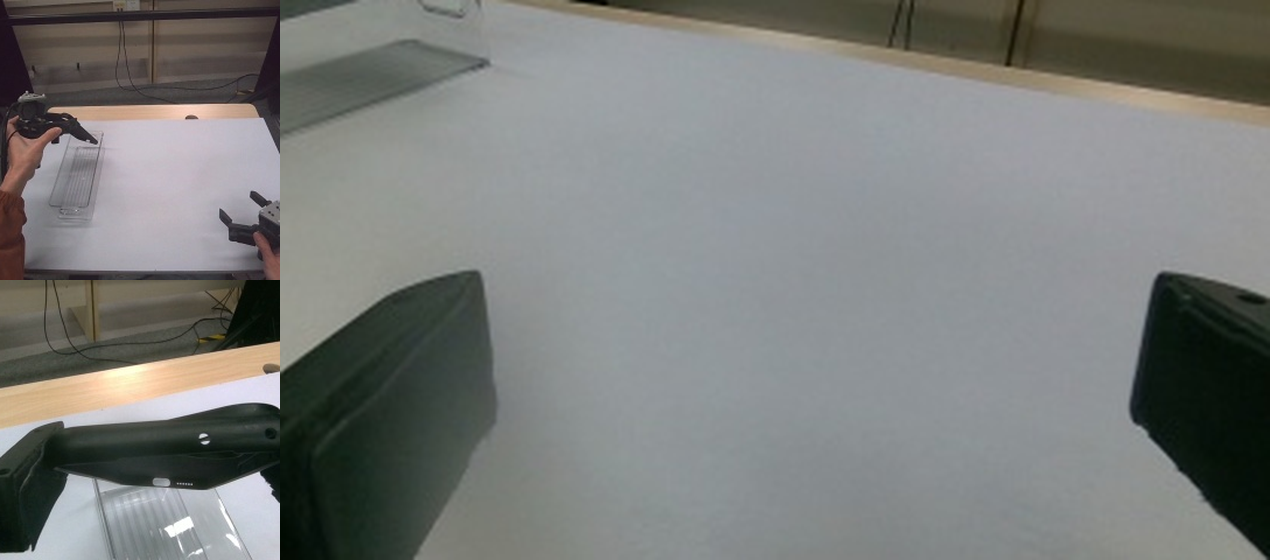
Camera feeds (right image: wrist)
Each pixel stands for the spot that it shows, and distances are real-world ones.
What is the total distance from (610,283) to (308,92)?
0.239 metres

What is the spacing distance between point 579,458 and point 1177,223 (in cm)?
25.7

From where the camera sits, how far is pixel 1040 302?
24.2 centimetres

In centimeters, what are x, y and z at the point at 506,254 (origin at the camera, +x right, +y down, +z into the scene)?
(-10.7, -1.0, 25.9)

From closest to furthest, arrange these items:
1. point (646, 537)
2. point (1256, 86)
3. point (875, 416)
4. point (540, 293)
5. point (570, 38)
point (646, 537), point (875, 416), point (540, 293), point (570, 38), point (1256, 86)

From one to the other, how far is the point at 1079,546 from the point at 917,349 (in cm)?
7.4

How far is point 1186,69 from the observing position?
133.8 centimetres

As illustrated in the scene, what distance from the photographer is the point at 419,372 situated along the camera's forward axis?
71 mm

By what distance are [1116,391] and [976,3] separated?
139.5cm

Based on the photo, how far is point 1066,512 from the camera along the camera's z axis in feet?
0.570

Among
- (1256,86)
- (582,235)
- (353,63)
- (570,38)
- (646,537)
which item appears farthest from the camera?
(1256,86)

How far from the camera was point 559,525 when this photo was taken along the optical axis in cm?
16.7

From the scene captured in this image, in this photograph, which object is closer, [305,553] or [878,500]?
[305,553]

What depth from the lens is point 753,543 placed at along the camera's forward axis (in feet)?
0.541

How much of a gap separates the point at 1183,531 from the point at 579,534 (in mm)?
150

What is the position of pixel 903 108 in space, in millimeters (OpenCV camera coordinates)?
(74, -101, 385)

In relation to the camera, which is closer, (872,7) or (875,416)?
(875,416)

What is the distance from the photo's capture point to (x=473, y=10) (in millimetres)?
409

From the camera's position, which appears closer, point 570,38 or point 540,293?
point 540,293

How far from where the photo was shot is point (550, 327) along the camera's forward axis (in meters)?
0.225

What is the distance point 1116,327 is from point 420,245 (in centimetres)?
26.4

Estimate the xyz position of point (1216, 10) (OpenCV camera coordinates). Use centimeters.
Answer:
(84.4, -51.6, 126.5)

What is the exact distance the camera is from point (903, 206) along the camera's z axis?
11.65 inches
